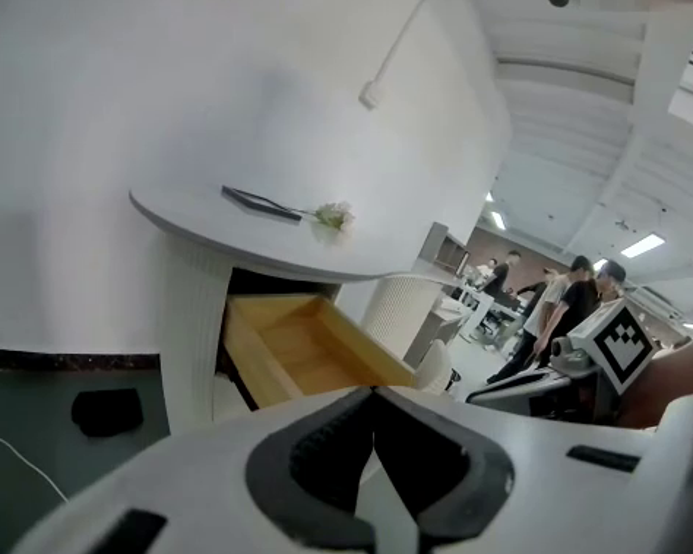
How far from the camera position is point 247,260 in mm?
226

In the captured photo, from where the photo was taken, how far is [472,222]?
89.11 inches

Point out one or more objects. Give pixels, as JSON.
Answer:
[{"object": "dark stem", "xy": [263, 203]}]

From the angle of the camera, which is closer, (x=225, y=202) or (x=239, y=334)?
(x=239, y=334)

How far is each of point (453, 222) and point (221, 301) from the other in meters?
2.077

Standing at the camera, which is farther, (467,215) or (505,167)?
(505,167)

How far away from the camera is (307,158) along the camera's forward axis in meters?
0.809

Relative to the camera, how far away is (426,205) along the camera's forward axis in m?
1.476

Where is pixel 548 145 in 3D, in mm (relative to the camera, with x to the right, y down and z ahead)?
(2478, -1688, 1846)

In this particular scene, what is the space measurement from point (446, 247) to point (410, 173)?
821mm

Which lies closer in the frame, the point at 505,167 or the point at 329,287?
the point at 329,287

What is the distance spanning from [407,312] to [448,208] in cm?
120.2

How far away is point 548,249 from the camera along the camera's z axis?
4448mm

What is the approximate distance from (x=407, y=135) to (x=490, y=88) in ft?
4.239

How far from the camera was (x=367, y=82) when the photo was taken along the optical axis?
77.5 centimetres

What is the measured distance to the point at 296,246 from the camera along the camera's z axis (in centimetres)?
32.6

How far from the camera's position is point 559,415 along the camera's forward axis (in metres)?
0.129

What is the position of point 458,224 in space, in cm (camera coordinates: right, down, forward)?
(111.0, -53.5, 200.3)
